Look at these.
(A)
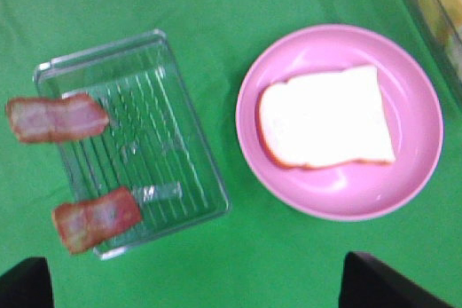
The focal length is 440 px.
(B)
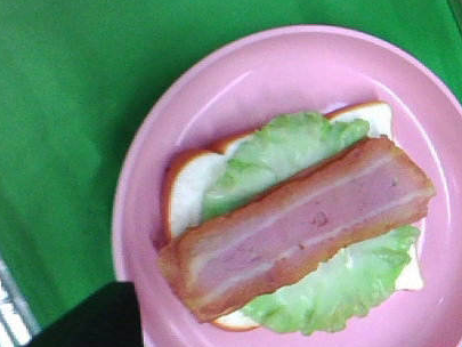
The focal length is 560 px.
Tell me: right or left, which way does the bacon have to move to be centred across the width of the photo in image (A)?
Right
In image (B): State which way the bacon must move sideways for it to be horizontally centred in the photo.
Left
